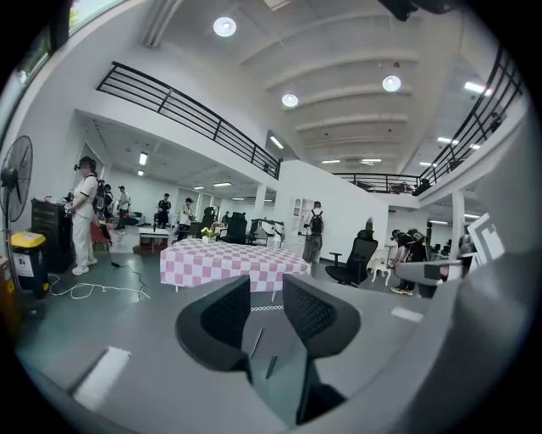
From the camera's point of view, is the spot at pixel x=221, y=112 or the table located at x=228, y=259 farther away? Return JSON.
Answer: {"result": "spot at pixel x=221, y=112"}
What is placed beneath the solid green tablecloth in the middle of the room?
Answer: The tablecloth in the middle of the room is not solid green; it has a pink and white checkered pattern.
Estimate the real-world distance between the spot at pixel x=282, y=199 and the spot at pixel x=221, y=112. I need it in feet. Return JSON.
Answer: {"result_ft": 11.3}
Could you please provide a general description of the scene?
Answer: The image presents a wide, fisheye view of a spacious indoor area with white walls, a grey floor and an upper level bordered by dark railings. A table with a checkered cloth stands near the centre, while several people and office chairs are spread around the room. Two dark gripper jaws are visible in the foreground.
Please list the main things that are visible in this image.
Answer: People, tables, office chairs, a standing fan, railings, ceiling lights, gripper jaws
